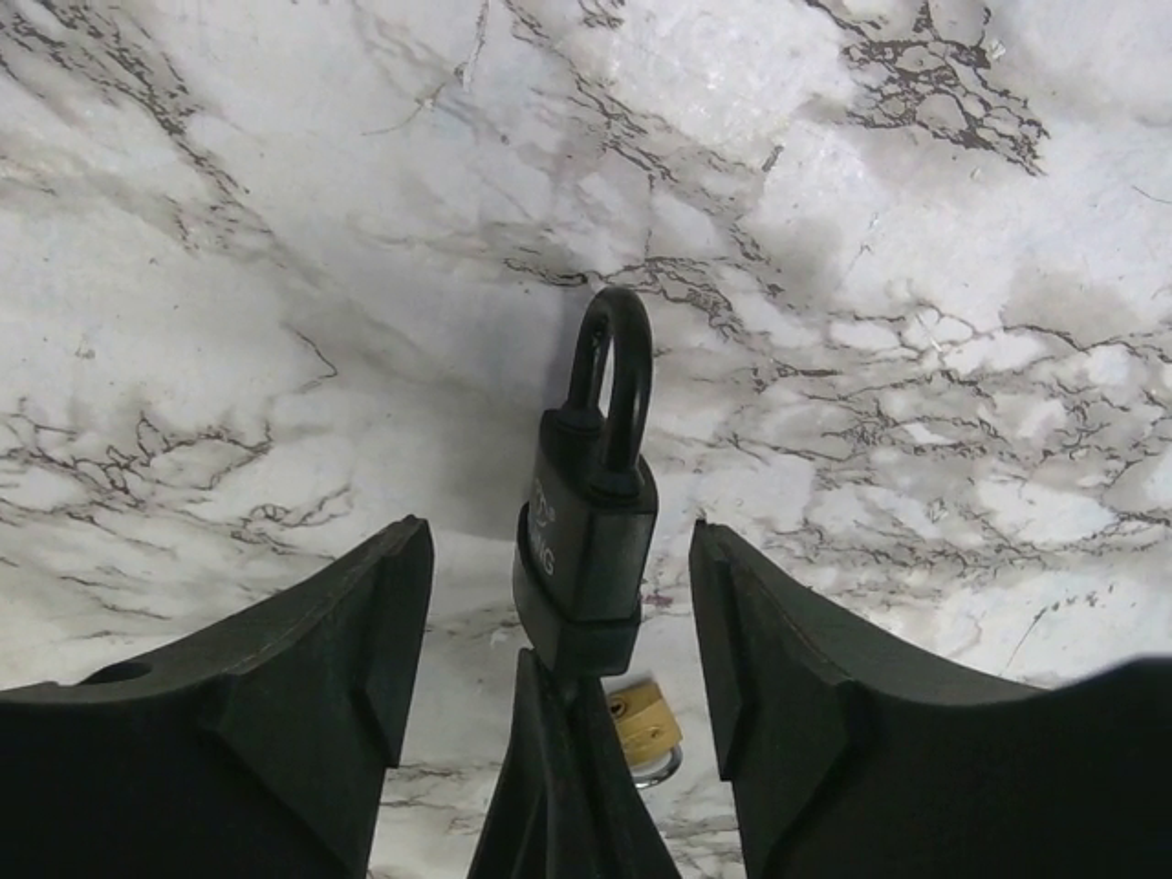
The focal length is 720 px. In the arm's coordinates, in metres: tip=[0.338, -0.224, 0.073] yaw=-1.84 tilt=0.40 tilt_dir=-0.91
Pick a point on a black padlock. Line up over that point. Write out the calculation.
Black padlock: at (588, 517)
Going straight down, the gripper lands at: (541, 483)
Offset right in the image ~ 0.007 m
Offset up in the image ~ 0.000 m
Image right, in the arm's axes = (cos(yaw), sin(yaw)) = (cos(-1.84), sin(-1.84)) = (-0.266, -0.964)
Image up, in the arm's axes = (-sin(yaw), cos(yaw)) = (0.964, -0.266)
Move = offset right * image right + offset up * image up = 0.007 * (-0.266, -0.964) + 0.000 * (0.964, -0.266) = (-0.002, -0.007) m
New position = tip + move = (0.338, -0.224) + (-0.002, -0.007) = (0.336, -0.231) m
Length of the move = sqrt((-0.002)**2 + (-0.007)**2) = 0.007 m
Lined up already (within 0.02 m)? 0.007 < 0.02, so yes
